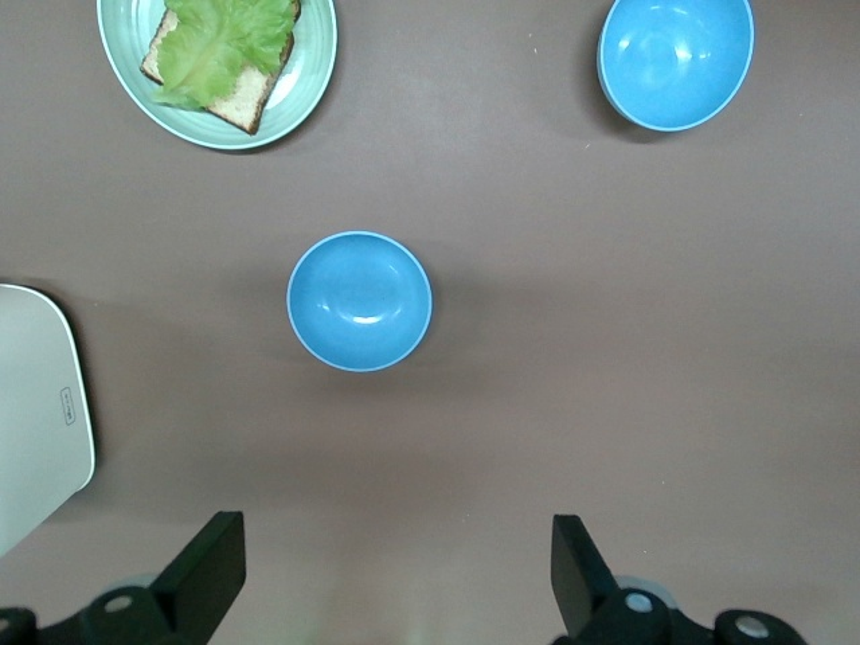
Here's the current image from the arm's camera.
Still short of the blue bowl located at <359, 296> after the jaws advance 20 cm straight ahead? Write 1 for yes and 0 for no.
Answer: 1
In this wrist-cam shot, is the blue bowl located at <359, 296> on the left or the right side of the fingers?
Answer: left
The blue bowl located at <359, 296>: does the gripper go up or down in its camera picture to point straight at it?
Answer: up
